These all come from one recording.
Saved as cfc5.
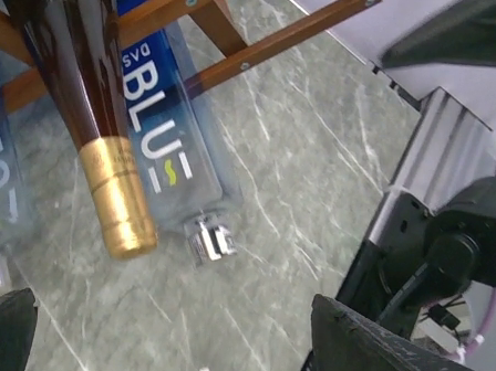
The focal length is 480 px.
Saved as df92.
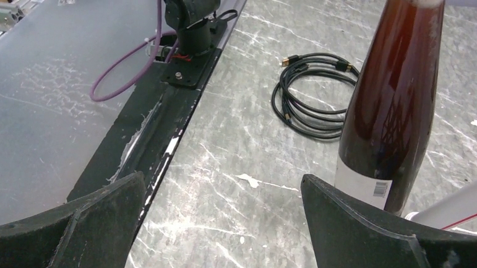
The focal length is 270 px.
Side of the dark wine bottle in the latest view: right.
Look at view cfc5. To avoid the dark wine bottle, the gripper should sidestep right.
